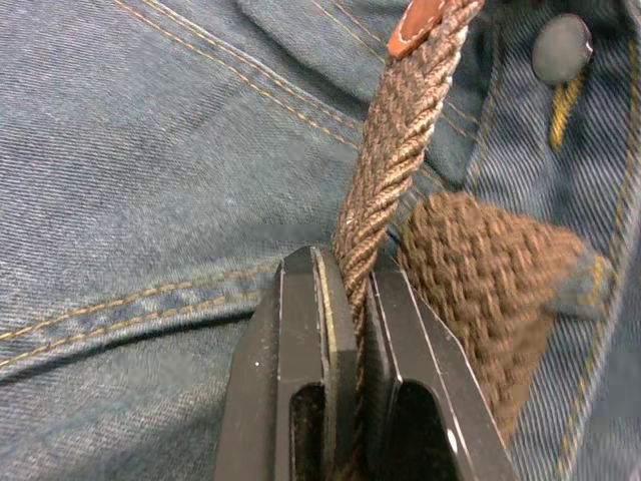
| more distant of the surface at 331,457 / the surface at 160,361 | the surface at 160,361 |
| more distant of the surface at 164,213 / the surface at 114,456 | the surface at 164,213 |
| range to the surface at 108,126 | 10.8 cm |
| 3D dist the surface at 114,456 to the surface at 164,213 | 5.6 cm |
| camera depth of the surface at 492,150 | 11.3 cm |
